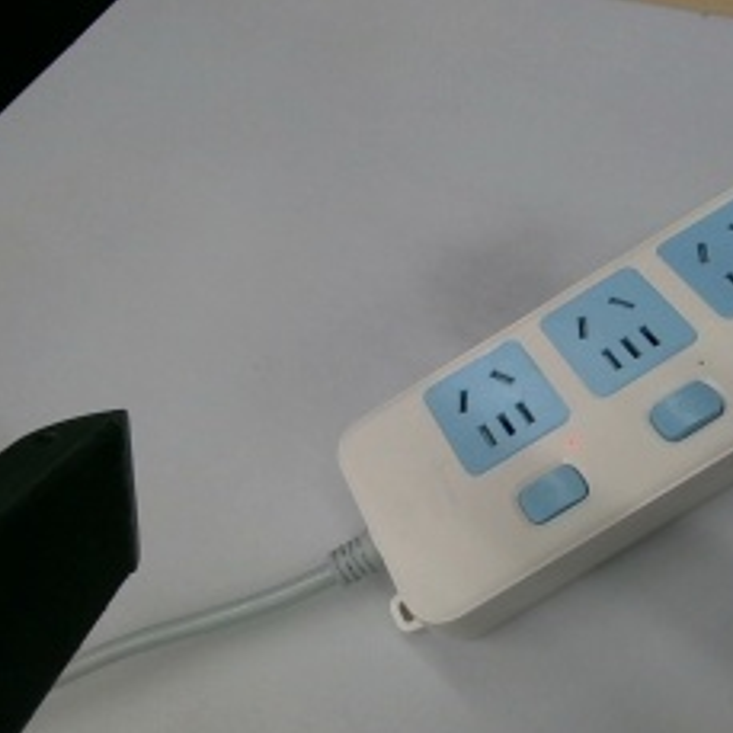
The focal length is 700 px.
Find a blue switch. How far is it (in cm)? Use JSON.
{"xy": [692, 408], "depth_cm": 18.1}
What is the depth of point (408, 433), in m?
0.210
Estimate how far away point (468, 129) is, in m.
0.305
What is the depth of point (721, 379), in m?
0.184
